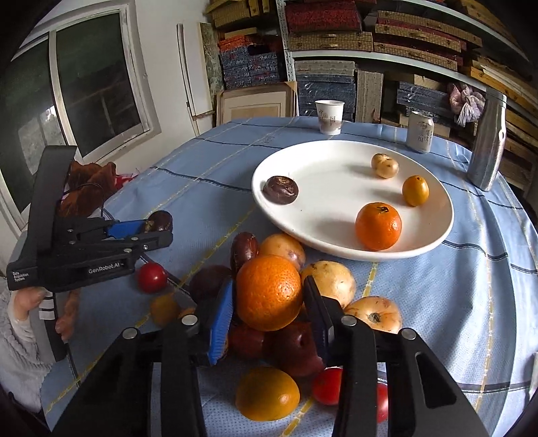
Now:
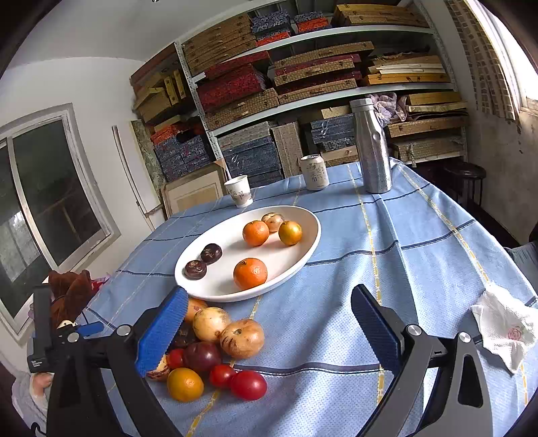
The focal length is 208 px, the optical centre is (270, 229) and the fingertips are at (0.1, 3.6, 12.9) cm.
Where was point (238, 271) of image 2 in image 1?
[373, 218]
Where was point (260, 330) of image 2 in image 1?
[400, 318]
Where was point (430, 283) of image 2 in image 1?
[521, 311]
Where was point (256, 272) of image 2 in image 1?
[394, 227]
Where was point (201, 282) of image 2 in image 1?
[289, 211]
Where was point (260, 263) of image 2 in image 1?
[399, 217]
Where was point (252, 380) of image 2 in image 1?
[383, 400]
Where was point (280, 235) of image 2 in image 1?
[405, 189]
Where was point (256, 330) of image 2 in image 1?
[399, 320]
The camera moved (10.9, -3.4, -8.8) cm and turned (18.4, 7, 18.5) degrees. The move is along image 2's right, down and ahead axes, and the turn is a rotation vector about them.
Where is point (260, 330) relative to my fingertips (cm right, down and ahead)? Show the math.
In image 1: (400, 318)
Lens distortion: too large to triangulate
Estimated depth ≈ 19.2 cm
Right of the camera ≈ -1.0 cm
Down from the camera ≈ 10.2 cm
Offset = (right, down, depth) - fingertips = (-1.0, 10.2, 19.2) - (0.1, 3.6, 12.9) = (-1.1, 6.6, 6.3) cm
Between the fingers? no
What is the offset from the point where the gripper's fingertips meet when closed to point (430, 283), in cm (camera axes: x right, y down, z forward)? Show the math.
In image 1: (521, 311)
Lens distortion: too large to triangulate
Estimated depth ≈ 17.7 cm
Right of the camera ≈ 18.1 cm
Down from the camera ≈ 6.1 cm
Offset = (right, down, depth) - fingertips = (18.1, 6.1, 17.7) - (0.1, 3.6, 12.9) = (18.0, 2.5, 4.8) cm
Between the fingers? no
